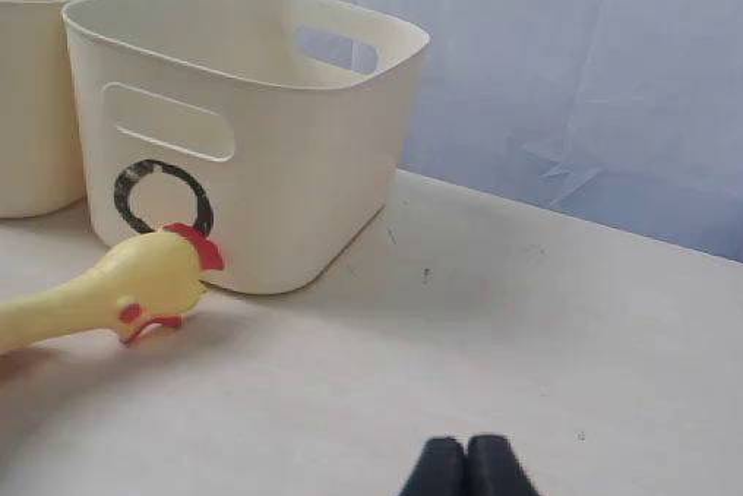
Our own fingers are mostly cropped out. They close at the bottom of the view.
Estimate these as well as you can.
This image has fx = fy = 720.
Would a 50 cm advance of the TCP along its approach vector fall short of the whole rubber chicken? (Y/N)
N
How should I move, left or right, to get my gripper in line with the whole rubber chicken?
left
